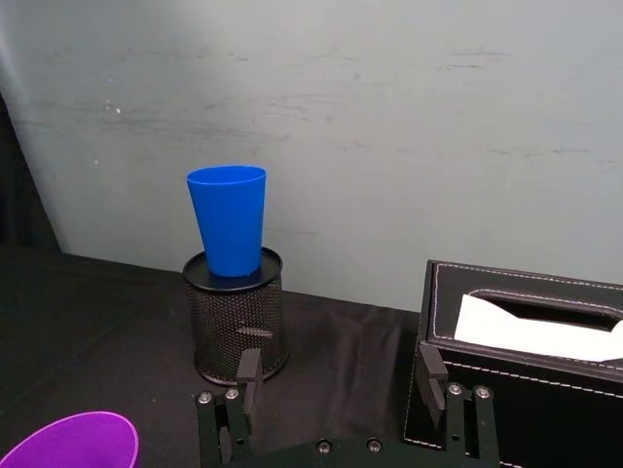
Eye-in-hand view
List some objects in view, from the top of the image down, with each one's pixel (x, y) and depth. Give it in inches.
1. blue plastic cup: [229, 201]; 11.2 in
2. black mesh pen holder: [230, 316]; 11.9 in
3. white tissue: [481, 322]; 10.1 in
4. black tissue box: [550, 411]; 8.7 in
5. purple cup: [95, 439]; 8.4 in

